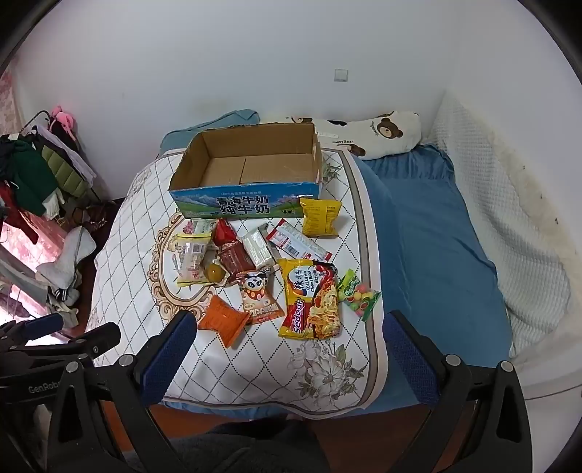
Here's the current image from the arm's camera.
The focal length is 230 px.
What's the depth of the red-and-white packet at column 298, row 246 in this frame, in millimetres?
approximately 500 mm
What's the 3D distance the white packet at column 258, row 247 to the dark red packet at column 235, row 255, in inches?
approximately 2 in
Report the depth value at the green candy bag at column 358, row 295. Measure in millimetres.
approximately 447 mm
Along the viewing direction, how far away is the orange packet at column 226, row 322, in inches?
approximately 17 in
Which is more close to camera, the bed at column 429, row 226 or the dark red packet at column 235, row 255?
the dark red packet
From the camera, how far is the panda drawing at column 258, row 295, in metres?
approximately 0.45 m
